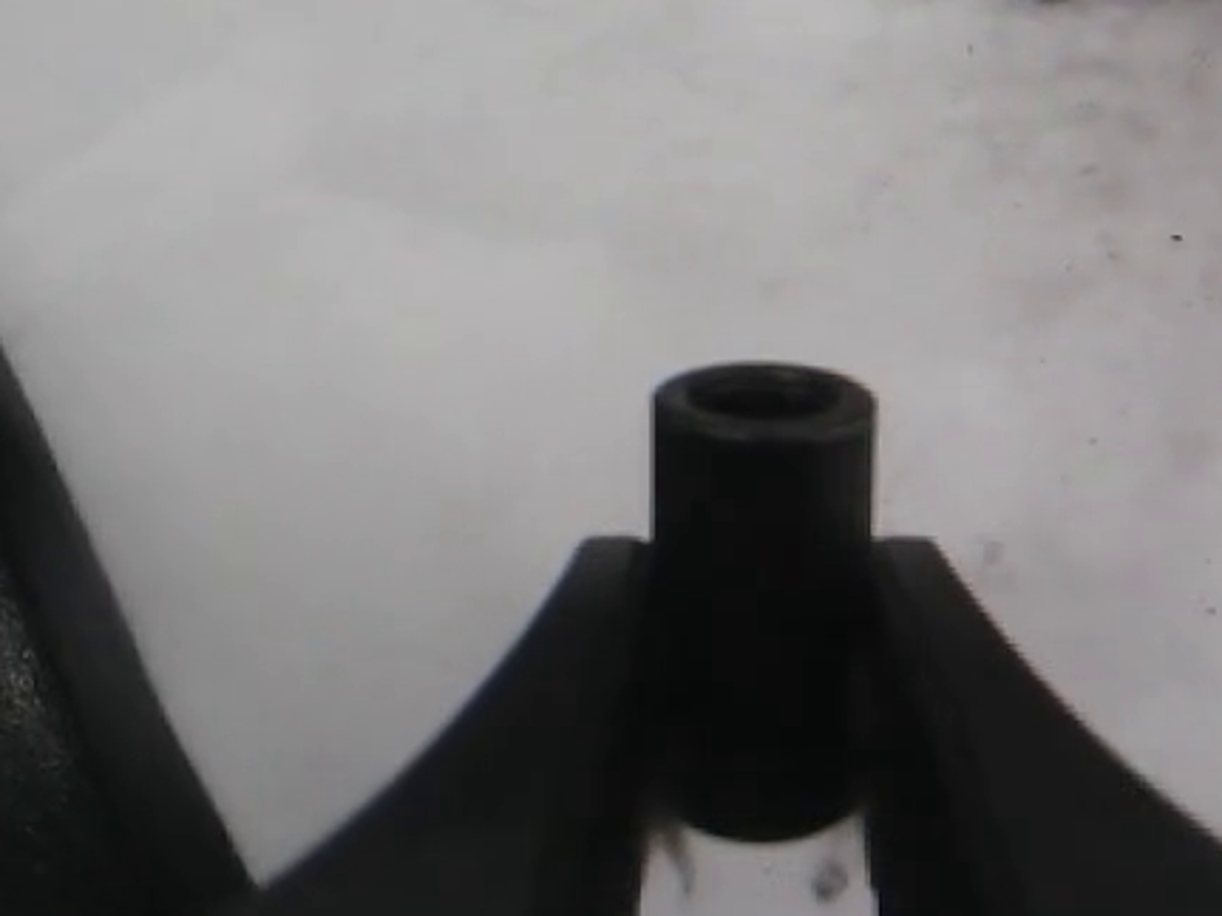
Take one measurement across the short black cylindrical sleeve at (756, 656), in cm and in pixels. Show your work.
True size ≈ 3.8 cm
Opposite edges: (753, 841), (763, 364)
Apparent size = √((763 - 753)² + (841 - 364)²) = 477 px
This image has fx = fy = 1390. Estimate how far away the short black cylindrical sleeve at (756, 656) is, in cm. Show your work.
Distance from the camera = focal length × true size / apparent size = 1390 × 3.8 / 477 = 11.1 cm
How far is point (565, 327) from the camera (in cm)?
29.5
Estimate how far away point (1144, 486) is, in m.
0.249
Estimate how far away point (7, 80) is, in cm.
39.1
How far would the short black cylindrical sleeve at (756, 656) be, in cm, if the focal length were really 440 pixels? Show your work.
Distance from the camera = focal length × true size / apparent size = 440 × 3.8 / 477 = 3.5 cm
